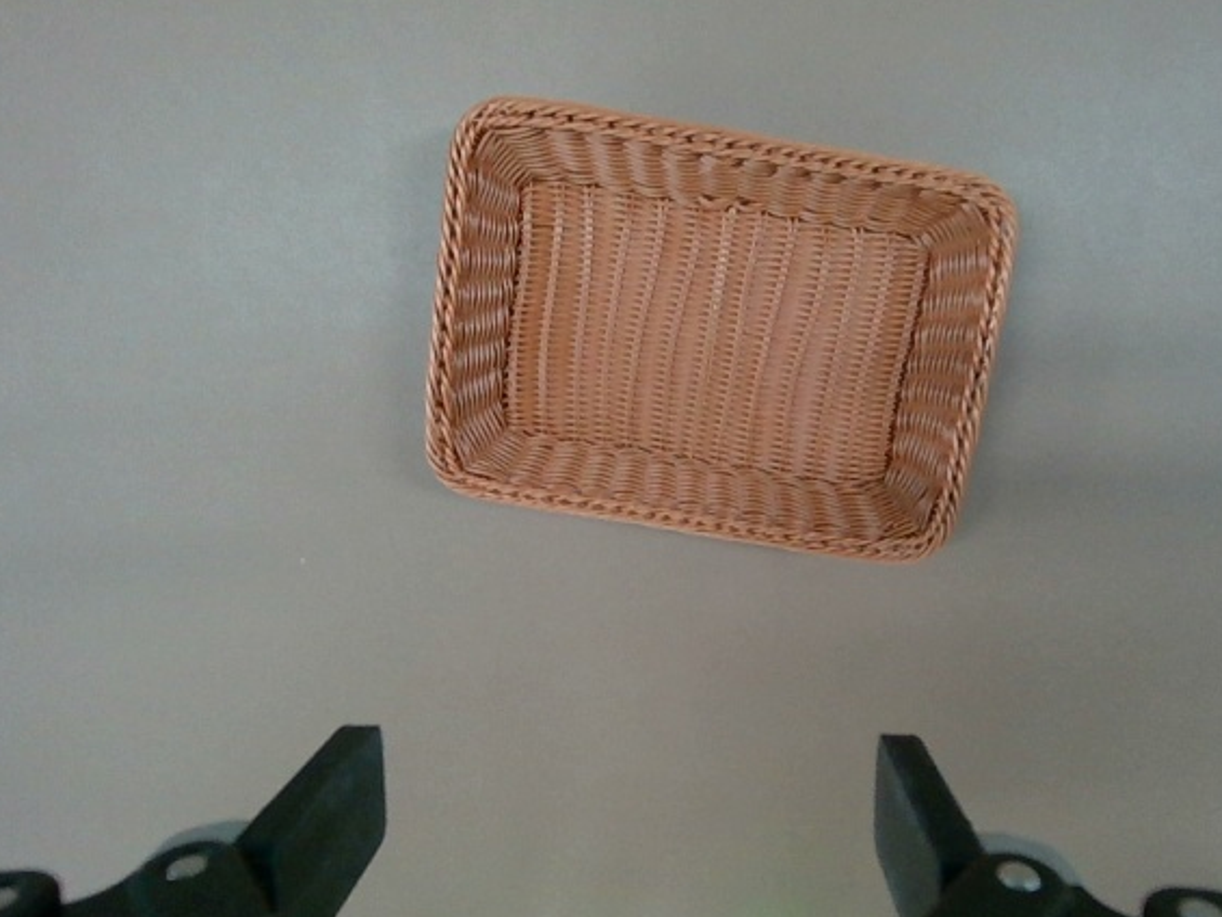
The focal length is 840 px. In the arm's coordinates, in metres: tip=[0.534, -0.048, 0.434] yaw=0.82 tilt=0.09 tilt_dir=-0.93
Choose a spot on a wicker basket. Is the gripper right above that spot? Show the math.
Wicker basket: pixel (708, 329)
Going straight down, the gripper lands at: (678, 445)
Gap right in the image ~ 0.022 m
Gap up in the image ~ 0.081 m
Image right, in the arm's axes = (cos(yaw), sin(yaw)) = (cos(0.82), sin(0.82)) = (0.682, 0.731)
Image up, in the arm's axes = (-sin(yaw), cos(yaw)) = (-0.731, 0.682)
Move = gap right * image right + gap up * image up = 0.022 * (0.682, 0.731) + 0.081 * (-0.731, 0.682) = (-0.044, 0.071) m
Target = tip + move = (0.534, -0.048) + (-0.044, 0.071) = (0.490, 0.023) m
Distance to move = sqrt((-0.044)**2 + 0.071**2) = 0.084 m
Lined up (within 0.02 m)? 0.084 >= 0.02, so no
